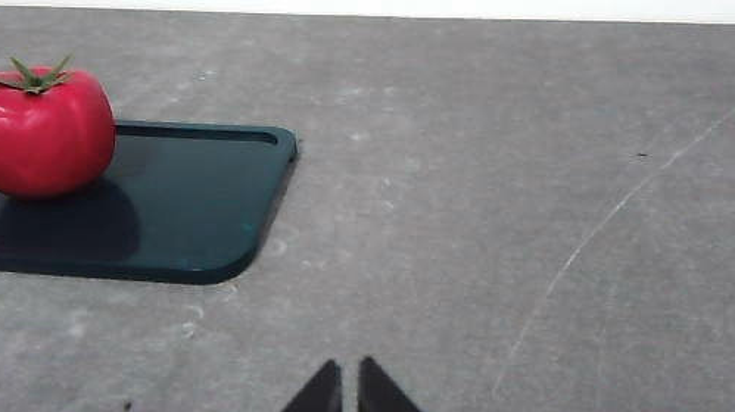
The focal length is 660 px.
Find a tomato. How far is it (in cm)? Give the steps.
Position in the image: (36, 130)
Edges: (32, 67), (39, 198)
Span in the image = √((39 − 32)² + (198 − 67)²) = 131 px
True span ≈ 7.5 cm
Distance from the camera = focal length × true span / span in the image = 660 × 7.5 / 131 = 37.8 cm
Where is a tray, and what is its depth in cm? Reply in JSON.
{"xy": [180, 203], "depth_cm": 38.3}
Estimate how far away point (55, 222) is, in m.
0.37
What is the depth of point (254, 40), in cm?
63.3
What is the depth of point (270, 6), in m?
0.70
